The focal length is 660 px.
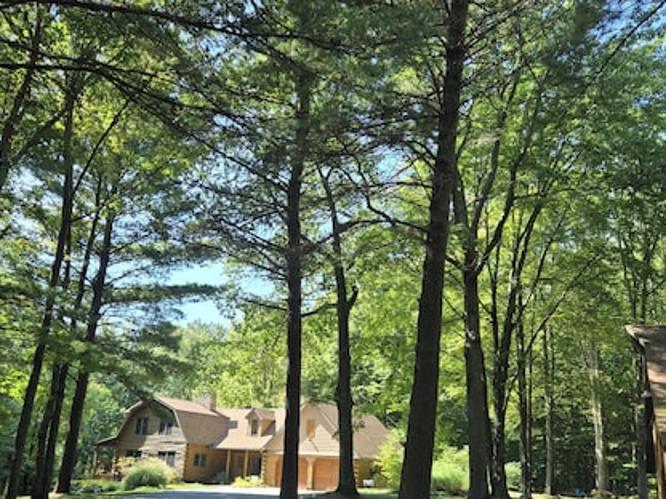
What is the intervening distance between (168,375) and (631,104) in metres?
15.8

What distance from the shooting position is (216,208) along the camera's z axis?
1422 cm

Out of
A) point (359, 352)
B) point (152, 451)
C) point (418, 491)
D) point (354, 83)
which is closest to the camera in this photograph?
point (354, 83)

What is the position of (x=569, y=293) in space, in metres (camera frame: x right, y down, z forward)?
(9.05, 1.72, 25.56)

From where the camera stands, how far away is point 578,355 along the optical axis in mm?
38143

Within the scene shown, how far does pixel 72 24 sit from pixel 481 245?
17.9m

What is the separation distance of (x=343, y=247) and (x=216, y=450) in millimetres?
30164

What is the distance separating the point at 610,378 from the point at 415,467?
31.4 meters

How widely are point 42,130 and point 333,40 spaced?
5.65 meters

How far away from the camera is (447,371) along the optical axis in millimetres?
29352

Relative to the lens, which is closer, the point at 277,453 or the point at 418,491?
the point at 418,491

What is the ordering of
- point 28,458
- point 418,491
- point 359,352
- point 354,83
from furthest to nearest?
1. point 28,458
2. point 359,352
3. point 418,491
4. point 354,83

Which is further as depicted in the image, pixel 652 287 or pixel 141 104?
pixel 652 287

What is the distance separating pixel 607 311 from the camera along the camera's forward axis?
82.8 feet

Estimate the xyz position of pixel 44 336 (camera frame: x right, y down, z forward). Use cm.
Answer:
(-685, 207, 1514)

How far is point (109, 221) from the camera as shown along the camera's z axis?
70.8 ft

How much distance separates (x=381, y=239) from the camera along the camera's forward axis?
17068mm

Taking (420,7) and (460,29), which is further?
(460,29)

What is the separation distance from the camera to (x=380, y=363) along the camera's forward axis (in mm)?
27642

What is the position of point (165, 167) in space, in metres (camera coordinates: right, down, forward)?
(-4.35, -2.13, 17.01)

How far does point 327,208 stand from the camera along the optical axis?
617 inches

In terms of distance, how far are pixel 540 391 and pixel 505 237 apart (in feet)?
41.6

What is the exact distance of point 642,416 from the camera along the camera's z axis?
2301cm
